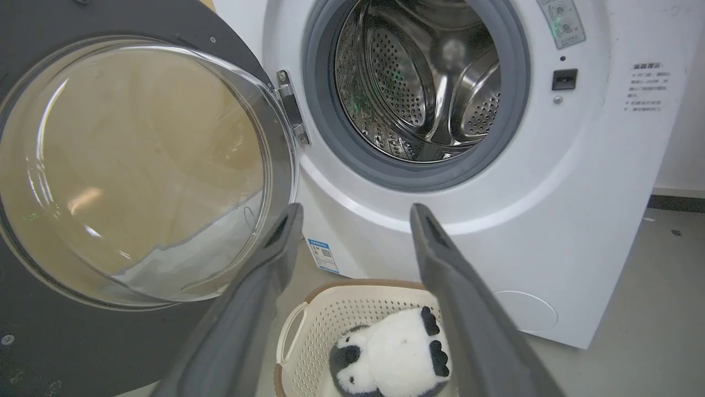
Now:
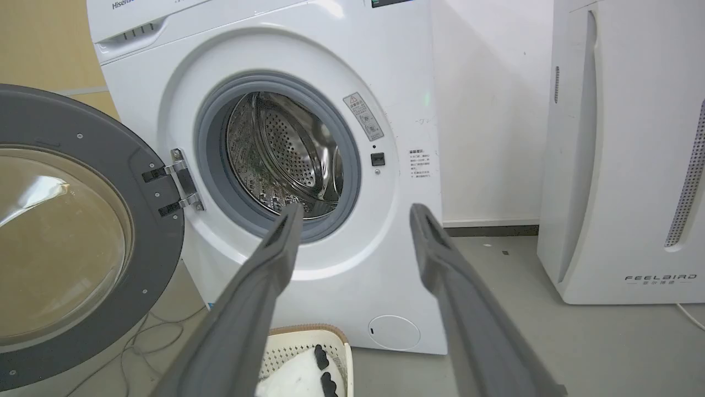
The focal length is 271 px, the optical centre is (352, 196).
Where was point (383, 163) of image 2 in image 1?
[572, 86]
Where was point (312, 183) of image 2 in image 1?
[420, 121]
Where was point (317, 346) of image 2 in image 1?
[424, 308]
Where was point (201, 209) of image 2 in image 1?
[306, 143]
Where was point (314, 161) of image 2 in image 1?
[427, 94]
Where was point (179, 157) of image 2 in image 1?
[285, 81]
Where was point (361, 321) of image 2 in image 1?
hidden
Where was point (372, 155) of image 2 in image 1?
[556, 73]
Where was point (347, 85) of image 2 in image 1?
out of view
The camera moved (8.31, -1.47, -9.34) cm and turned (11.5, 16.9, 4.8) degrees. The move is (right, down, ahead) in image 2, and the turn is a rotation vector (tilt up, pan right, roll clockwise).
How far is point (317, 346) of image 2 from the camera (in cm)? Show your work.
In image 1: (424, 308)
Lens distortion: small
With the camera's turn undone = (424, 308) rotated by (-11.5, -16.9, -4.8) degrees = (358, 368)
Disparity in x = 358 - 317 = 41 px
Pixels from centre = 358 - 352 = 6 px
Depth = (focal length × move right - pixels from centre × move ahead) / disparity = (271 × 8.31 - 6 × (-9.34)) / 41 = (2252.01 - (-56.04)) / 41 = 2308.05 / 41 = 56.3 cm
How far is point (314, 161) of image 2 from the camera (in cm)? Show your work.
In image 1: (427, 94)
Lens distortion: small
With the camera's turn undone = (427, 94) rotated by (-11.5, -16.9, -4.8) degrees = (338, 153)
Disparity in x = 338 - 314 = 24 px
Pixels from centre = 338 - 352 = -14 px
Depth = (focal length × move right - pixels from centre × move ahead) / disparity = (271 × 8.31 - (-14) × (-9.34)) / 24 = (2252.01 - 130.76) / 24 = 2121.25 / 24 = 88.4 cm
